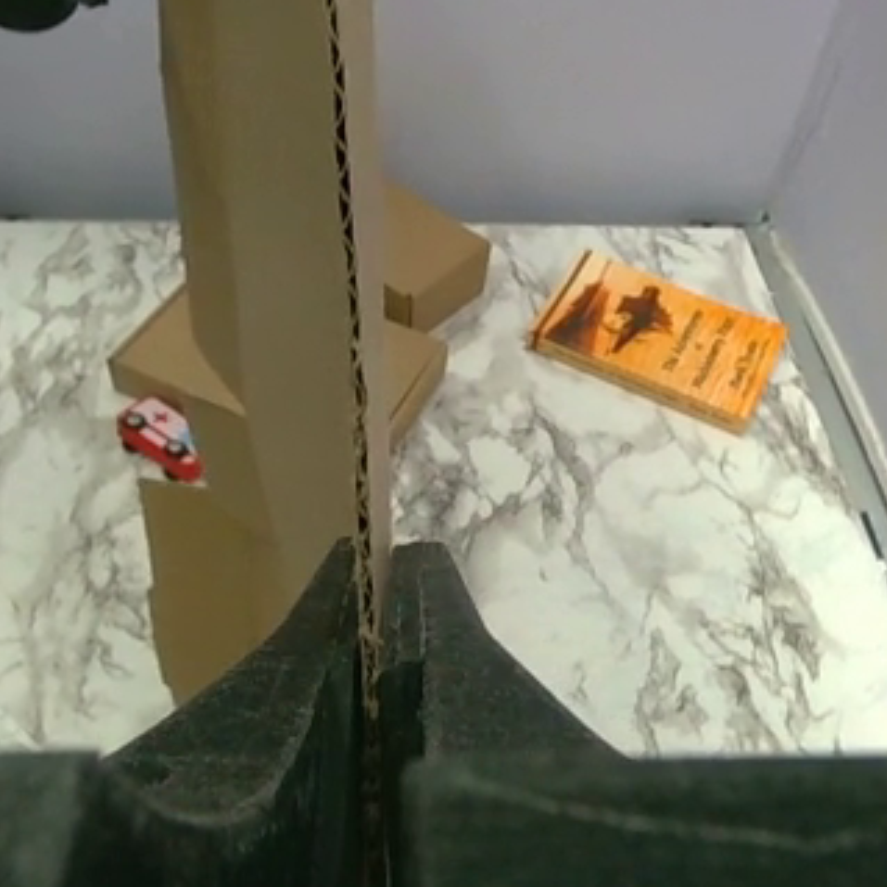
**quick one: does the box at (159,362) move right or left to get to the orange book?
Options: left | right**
right

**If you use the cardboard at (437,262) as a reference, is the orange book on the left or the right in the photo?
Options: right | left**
right

